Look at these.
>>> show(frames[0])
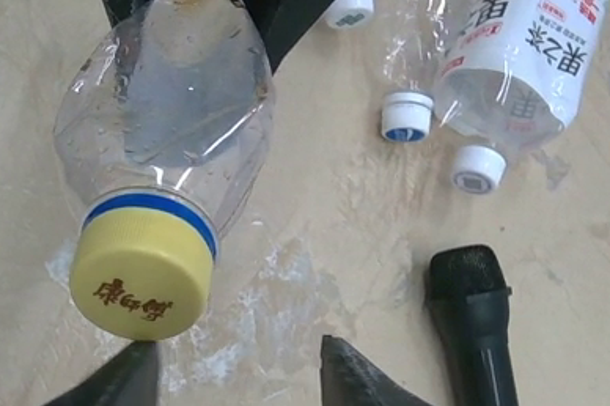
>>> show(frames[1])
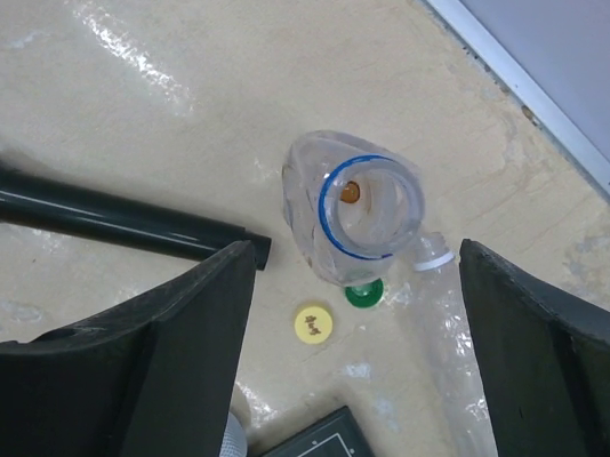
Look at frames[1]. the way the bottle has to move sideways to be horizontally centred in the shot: left.
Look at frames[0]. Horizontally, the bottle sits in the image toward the left.
